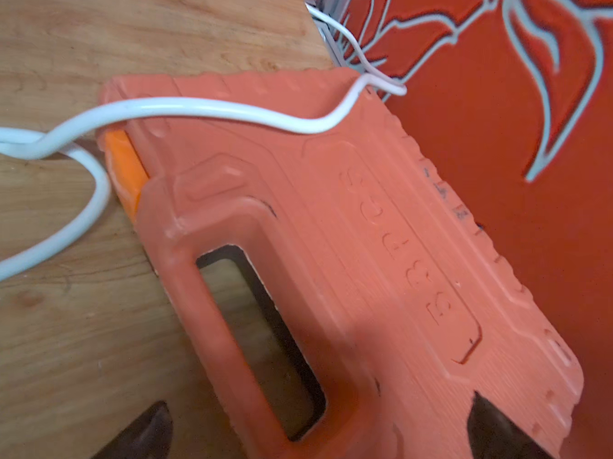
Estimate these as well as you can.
Forward gap along the gripper's axis between gripper tips and the red-orange case at (414, 320), in mm? Tell me briefly.
Estimated 62 mm.
